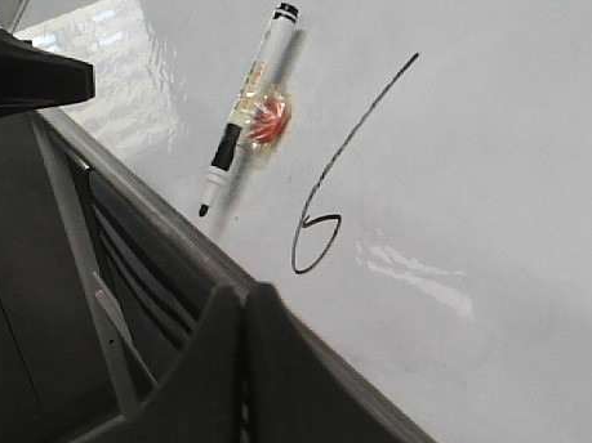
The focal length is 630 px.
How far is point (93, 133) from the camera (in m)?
0.58
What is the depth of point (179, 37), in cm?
50.9
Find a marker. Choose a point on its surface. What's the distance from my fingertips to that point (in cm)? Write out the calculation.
Where the fingertips would meet: pixel (248, 332), depth ~ 11.7 cm
Marker: pixel (281, 26), depth ~ 37.6 cm
Forward = object depth - fingertip depth = 37.6 - 11.7 = 25.9 cm
Right of the fingertips ~ 2.1 cm
Down from the fingertips ~ -11.2 cm
Distance = sqrt(forward**2 + right**2 + down**2) = sqrt(25.9**2 + 2.1**2 + (-11.2)**2) = 28.3 cm
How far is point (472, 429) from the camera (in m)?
0.24
